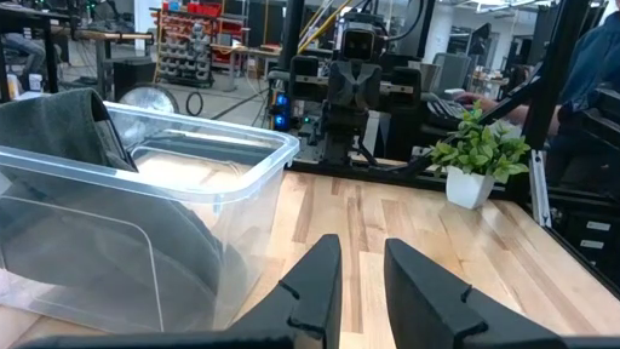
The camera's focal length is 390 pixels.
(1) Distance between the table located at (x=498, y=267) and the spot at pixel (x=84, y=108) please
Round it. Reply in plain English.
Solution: The distance separating the table located at (x=498, y=267) and the spot at pixel (x=84, y=108) is roughly 46 cm.
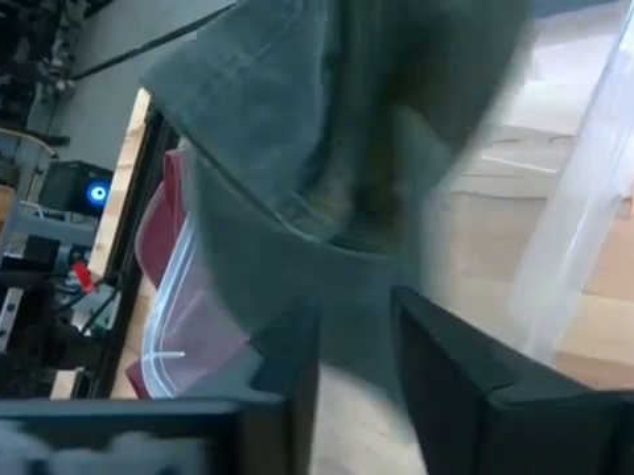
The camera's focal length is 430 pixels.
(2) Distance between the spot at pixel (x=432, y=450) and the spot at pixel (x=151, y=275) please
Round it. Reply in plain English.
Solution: The distance separating the spot at pixel (x=432, y=450) and the spot at pixel (x=151, y=275) is roughly 48 cm.
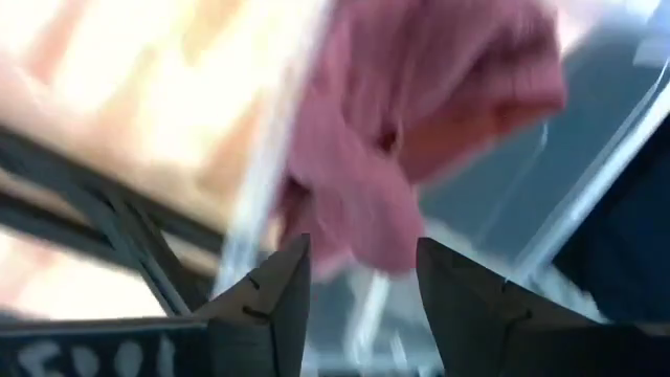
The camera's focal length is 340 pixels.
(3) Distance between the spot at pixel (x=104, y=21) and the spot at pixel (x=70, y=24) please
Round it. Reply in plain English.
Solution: The distance separating the spot at pixel (x=104, y=21) and the spot at pixel (x=70, y=24) is roughly 2 cm.
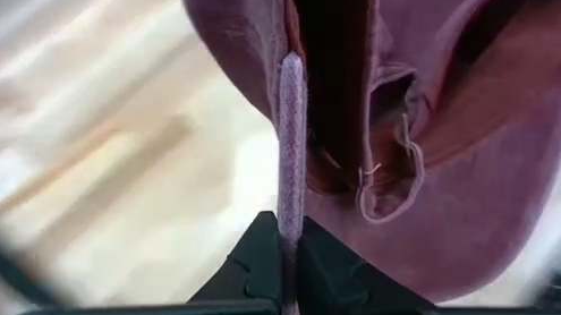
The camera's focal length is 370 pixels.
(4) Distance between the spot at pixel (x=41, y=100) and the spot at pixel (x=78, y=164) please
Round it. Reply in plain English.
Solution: The distance separating the spot at pixel (x=41, y=100) and the spot at pixel (x=78, y=164) is roughly 7 cm.
